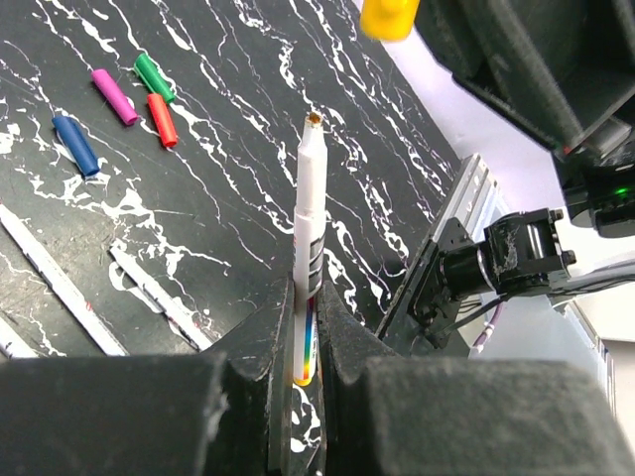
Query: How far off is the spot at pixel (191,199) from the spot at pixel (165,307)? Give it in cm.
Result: 9.1 cm
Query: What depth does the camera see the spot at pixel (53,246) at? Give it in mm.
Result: 240 mm
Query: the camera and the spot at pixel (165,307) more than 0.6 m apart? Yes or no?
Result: no
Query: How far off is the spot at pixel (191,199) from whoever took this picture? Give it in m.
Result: 0.312 m
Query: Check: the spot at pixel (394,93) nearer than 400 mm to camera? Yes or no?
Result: no
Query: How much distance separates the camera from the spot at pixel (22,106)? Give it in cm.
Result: 25.3 cm
